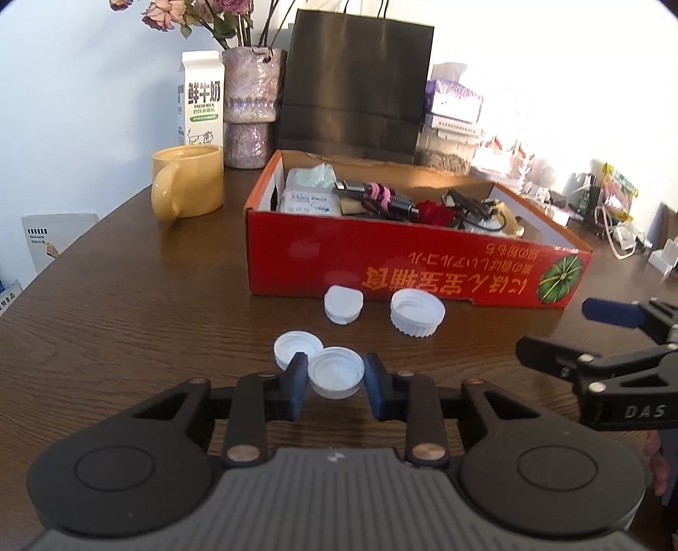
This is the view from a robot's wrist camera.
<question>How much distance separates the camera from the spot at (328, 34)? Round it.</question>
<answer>~17 inches</answer>
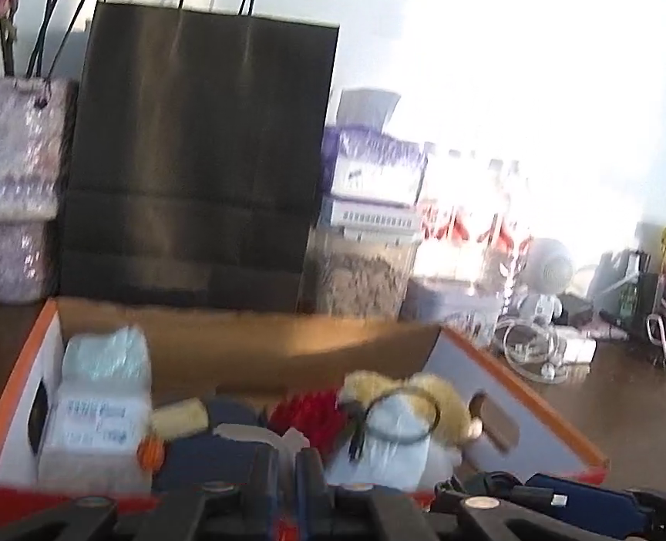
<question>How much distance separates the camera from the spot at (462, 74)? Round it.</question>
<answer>~28 inches</answer>
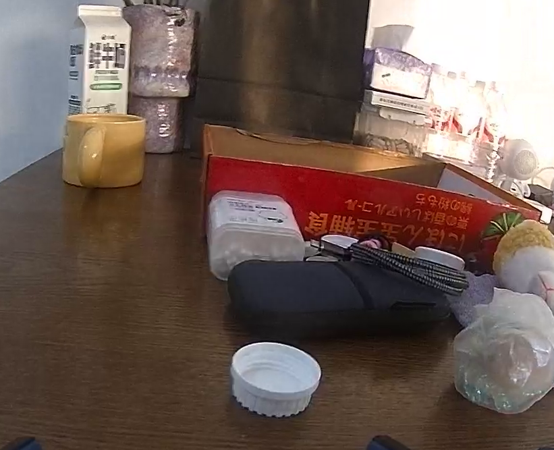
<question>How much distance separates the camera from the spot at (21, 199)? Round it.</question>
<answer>~18 inches</answer>
